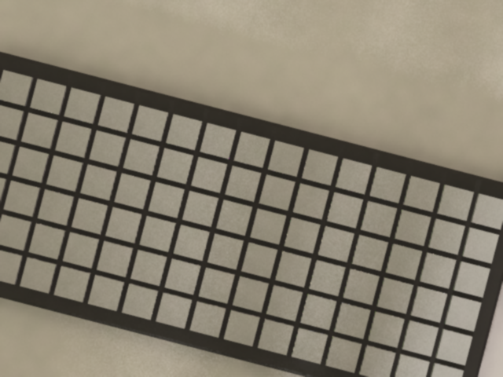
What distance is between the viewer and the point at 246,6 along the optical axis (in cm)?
61.1

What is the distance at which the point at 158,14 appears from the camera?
61.1cm

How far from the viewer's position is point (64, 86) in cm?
59.4

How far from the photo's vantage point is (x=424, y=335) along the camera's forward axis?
0.594 m

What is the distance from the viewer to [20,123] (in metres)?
0.595

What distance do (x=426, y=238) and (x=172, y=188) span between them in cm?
14.1

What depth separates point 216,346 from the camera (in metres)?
0.597

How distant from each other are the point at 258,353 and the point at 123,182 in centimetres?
11.8

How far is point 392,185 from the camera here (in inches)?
23.38

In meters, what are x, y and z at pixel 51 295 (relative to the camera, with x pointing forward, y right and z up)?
(0.597, -0.109, -0.058)

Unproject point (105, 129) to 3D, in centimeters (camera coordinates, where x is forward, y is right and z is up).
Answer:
(59.7, -7.9, 3.2)

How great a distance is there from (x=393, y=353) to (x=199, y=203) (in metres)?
0.133

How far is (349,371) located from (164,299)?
0.354 ft

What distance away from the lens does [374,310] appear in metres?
0.597

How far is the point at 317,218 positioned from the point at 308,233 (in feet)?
0.033

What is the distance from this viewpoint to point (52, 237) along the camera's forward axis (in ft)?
1.948

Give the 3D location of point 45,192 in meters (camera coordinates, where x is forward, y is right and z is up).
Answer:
(0.594, -0.111, -0.002)

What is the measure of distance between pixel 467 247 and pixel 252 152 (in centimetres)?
12.7
